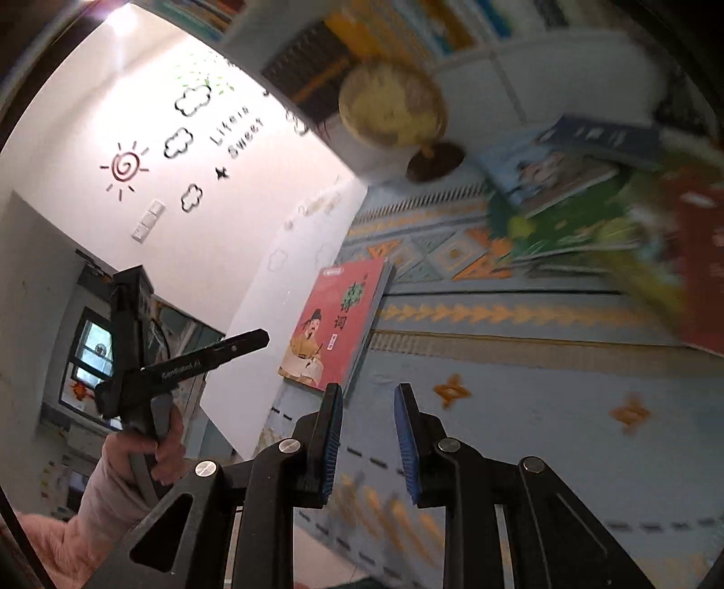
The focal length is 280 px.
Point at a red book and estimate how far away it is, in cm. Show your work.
Position in the image: (328, 340)
Opposite edges: (310, 385), (359, 261)
Span in pixels = sqrt((359 - 310)^2 + (385 - 261)^2) = 133 px
Physical span ≈ 22.4 cm
Depth = focal length * physical span / span in pixels = 280 * 22.4 / 133 = 47.2 cm
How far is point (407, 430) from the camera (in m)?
0.092
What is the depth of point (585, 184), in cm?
24.3
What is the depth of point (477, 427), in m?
0.242
